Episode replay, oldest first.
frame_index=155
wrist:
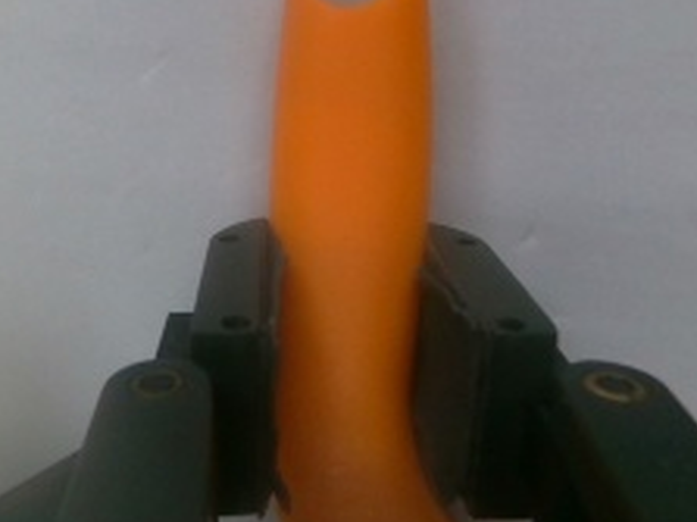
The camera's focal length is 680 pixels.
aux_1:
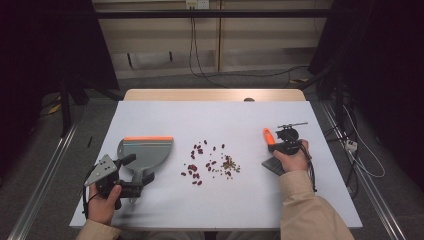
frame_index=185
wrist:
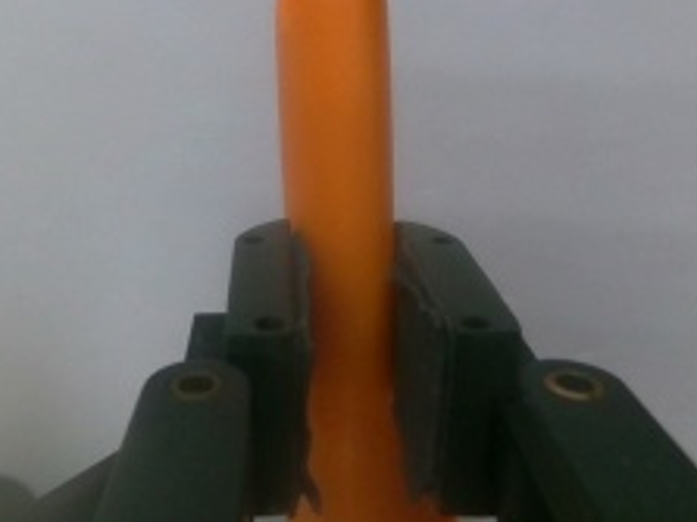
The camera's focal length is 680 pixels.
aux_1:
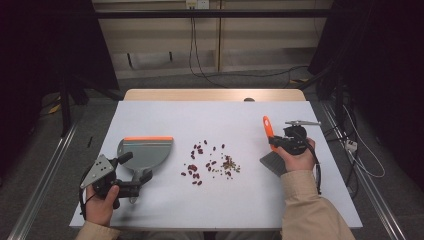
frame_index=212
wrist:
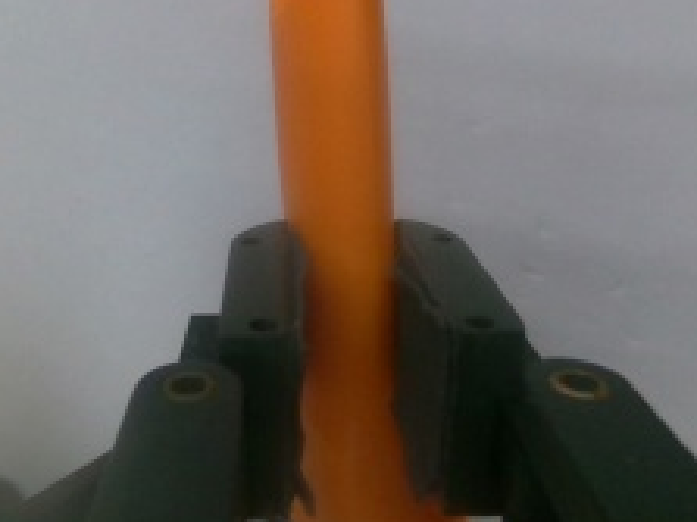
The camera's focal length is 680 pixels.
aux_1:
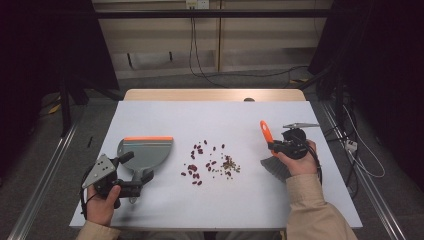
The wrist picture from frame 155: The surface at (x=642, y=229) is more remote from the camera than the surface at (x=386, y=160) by 3.0 centimetres.
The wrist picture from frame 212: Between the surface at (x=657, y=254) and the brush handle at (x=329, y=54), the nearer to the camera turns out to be the brush handle at (x=329, y=54).
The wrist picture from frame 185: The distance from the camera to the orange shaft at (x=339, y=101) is 9.0 centimetres.
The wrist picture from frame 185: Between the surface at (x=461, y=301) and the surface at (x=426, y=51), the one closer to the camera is the surface at (x=461, y=301).
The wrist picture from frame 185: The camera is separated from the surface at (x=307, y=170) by 9.1 centimetres.
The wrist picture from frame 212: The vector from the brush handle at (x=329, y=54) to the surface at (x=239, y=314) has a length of 3.6 centimetres.
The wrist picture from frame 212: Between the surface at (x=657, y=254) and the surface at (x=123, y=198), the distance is 14.3 centimetres.
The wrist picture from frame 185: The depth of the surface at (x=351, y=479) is 9.4 centimetres.
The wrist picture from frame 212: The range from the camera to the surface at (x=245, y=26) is 21.8 centimetres.
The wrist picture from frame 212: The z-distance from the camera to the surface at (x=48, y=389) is 16.8 centimetres.
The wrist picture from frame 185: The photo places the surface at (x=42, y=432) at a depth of 16.5 centimetres.
